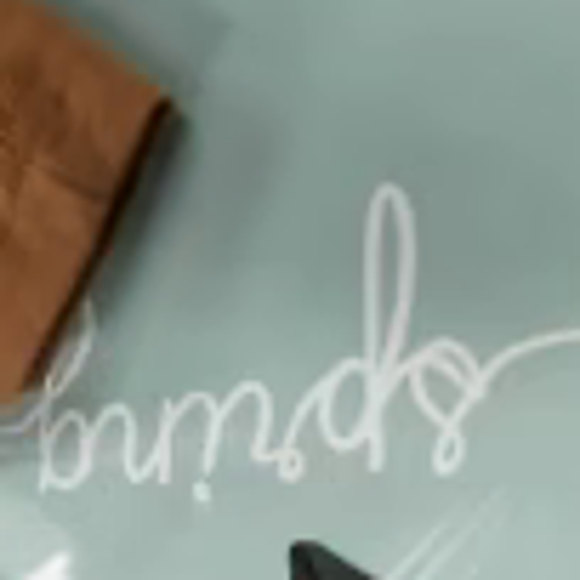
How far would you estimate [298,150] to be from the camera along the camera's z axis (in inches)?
8.08

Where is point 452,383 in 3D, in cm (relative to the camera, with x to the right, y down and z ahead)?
(2.5, 1.5, 20.6)

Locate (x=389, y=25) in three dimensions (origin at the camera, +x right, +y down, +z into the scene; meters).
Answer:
(0.014, -0.038, 0.191)

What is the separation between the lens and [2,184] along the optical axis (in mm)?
227

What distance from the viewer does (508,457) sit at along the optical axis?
206 mm

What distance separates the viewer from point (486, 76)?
187 millimetres

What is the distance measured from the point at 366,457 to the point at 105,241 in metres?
0.059

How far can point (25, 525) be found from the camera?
265mm

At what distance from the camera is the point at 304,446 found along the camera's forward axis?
8.79 inches

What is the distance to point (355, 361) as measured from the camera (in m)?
0.213

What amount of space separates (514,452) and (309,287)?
0.041 metres

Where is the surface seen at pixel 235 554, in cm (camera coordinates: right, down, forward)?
(-1.0, 4.9, 23.9)

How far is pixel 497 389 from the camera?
0.203m

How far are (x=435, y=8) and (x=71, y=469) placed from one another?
11.7cm

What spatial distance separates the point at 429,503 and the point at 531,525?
17 mm

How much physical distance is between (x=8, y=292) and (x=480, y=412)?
3.49 inches

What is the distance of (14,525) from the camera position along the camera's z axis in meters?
0.266

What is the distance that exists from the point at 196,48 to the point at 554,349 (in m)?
0.072
